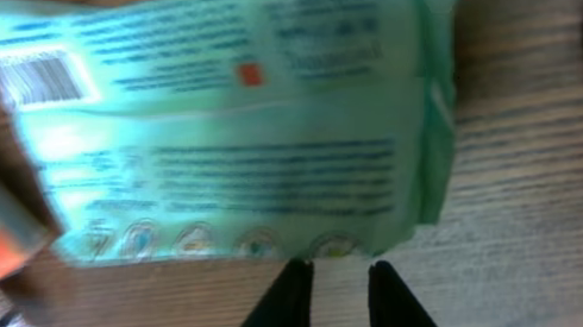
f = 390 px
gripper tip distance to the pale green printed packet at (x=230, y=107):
5.0 cm.
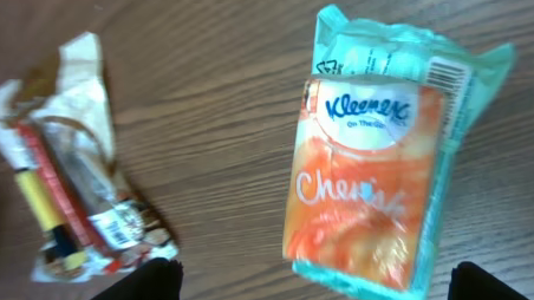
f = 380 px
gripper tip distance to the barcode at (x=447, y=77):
9.6 cm.
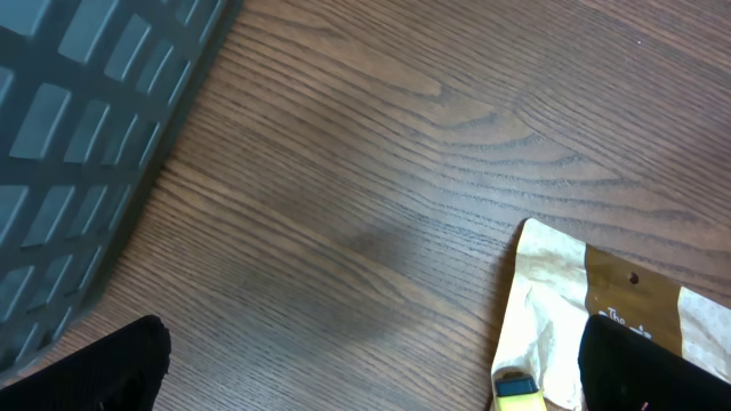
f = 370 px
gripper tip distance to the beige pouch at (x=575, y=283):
18.3 cm.
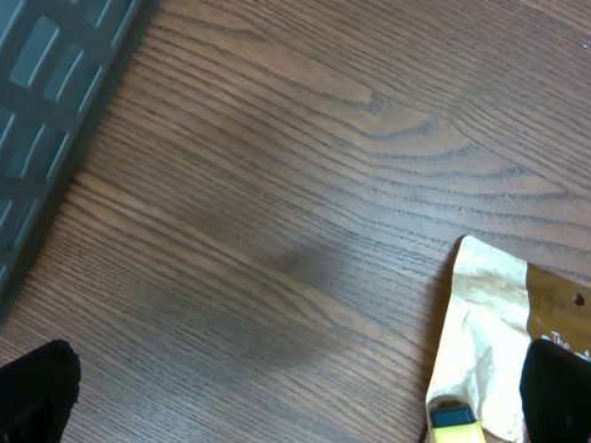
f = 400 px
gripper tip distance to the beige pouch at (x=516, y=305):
18.3 cm.
